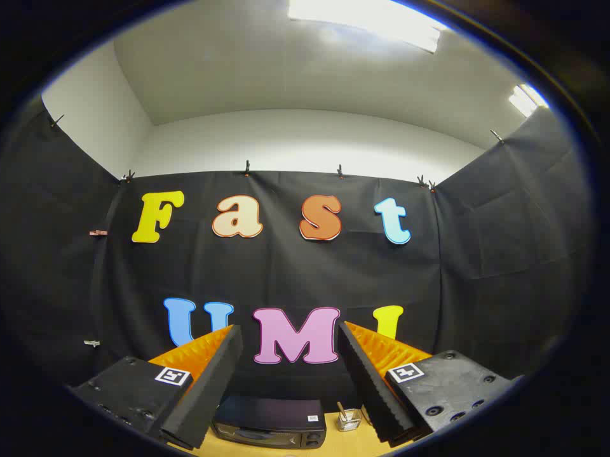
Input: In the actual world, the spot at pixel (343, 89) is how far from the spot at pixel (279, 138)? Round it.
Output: It comes to 93 centimetres.
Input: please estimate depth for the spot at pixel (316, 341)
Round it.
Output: I'd say 67 centimetres.
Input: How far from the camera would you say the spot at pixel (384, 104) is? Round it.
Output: Estimated at 169 centimetres.
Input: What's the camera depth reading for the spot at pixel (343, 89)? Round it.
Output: About 157 centimetres from the camera.
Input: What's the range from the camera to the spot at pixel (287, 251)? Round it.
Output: 82 centimetres.
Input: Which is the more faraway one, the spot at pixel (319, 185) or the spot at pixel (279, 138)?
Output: The spot at pixel (279, 138) is the more distant one.
